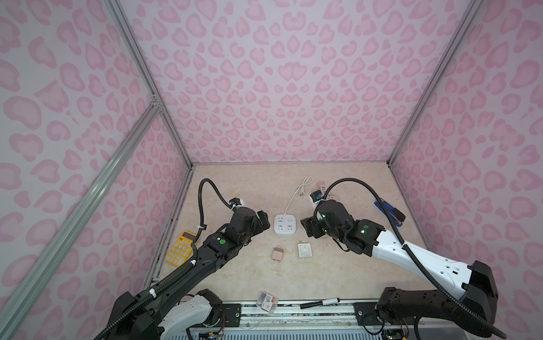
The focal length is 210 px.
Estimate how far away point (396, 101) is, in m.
0.98
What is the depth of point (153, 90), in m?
0.90
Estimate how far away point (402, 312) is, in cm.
60.7
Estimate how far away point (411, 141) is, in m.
1.09
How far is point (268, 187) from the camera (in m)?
1.12
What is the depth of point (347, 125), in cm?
108.3
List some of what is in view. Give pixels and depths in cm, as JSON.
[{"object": "aluminium frame post", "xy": [151, 88], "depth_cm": 89.2}, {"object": "white power cord", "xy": [297, 189], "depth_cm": 109.4}, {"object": "small clear plastic box", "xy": [265, 301], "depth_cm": 75.7}, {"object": "aluminium base rail", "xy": [340, 317], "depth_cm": 75.5}, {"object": "aluminium diagonal frame bar", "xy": [63, 232], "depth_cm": 53.2}, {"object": "pink charger plug", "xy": [278, 252], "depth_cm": 88.1}]
